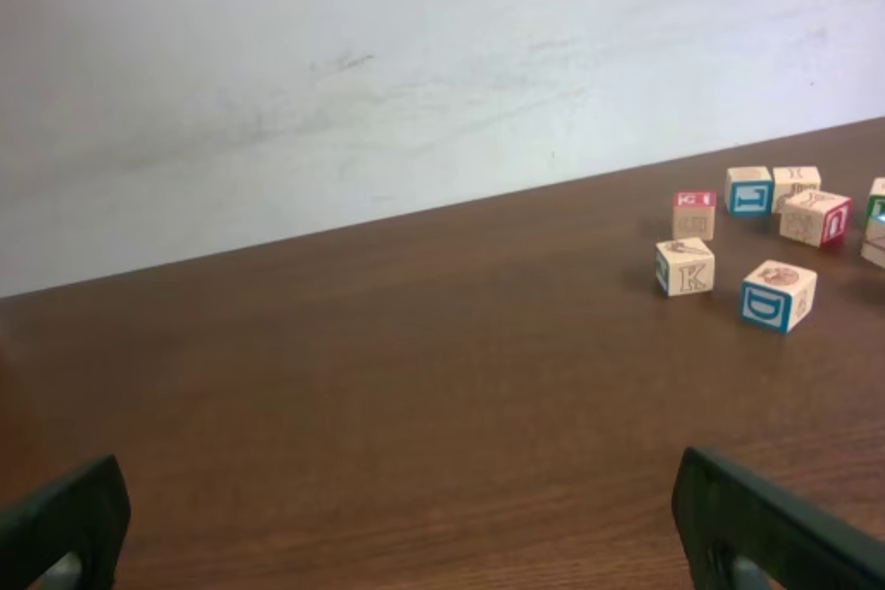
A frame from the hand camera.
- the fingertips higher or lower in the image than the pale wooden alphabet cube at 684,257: lower
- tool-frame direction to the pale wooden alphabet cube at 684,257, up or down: down
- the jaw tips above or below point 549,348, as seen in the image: below
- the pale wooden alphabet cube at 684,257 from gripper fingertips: 35.8 cm
